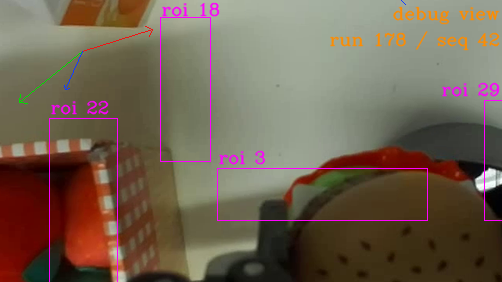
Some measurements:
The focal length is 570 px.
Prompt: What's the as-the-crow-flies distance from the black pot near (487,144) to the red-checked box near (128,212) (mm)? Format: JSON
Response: {"value_mm": 154}

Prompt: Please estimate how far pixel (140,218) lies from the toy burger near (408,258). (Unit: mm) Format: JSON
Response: {"value_mm": 145}

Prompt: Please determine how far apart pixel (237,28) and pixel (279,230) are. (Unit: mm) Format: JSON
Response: {"value_mm": 184}

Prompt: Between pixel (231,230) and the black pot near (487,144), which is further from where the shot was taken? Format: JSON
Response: {"value": "pixel (231,230)"}

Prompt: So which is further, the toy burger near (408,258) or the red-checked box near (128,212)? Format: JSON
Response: {"value": "red-checked box"}

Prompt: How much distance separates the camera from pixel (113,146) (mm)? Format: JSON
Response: {"value_mm": 238}

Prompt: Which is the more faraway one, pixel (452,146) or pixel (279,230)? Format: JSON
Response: {"value": "pixel (452,146)"}

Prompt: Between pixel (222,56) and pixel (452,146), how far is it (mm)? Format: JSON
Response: {"value_mm": 134}

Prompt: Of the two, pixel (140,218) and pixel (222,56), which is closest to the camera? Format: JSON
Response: {"value": "pixel (140,218)"}

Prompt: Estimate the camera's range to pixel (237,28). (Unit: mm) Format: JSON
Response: {"value_mm": 306}

